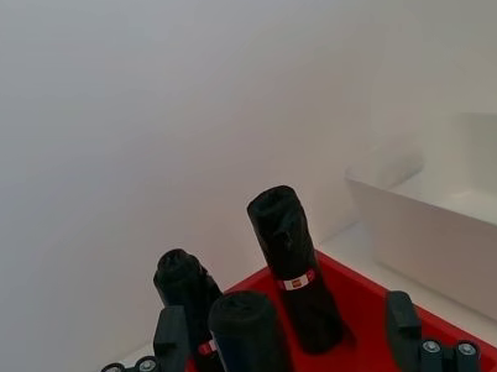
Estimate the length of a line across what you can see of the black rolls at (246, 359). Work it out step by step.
Physical size ~ 3.8 cm
Endpoints: (224, 367), (286, 346)
Size in pixels = sqrt((286 - 224)**2 + (367 - 346)**2) = 65 px
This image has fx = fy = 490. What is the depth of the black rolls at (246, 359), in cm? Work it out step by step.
Depth = focal length * physical size / size in pixels = 490 * 3.8 / 65 = 28.6 cm
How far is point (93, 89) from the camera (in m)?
0.469
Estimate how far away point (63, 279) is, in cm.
48.7
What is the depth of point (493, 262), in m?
0.393
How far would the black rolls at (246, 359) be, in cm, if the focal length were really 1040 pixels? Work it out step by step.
Depth = focal length * physical size / size in pixels = 1040 * 3.8 / 65 = 60.8 cm
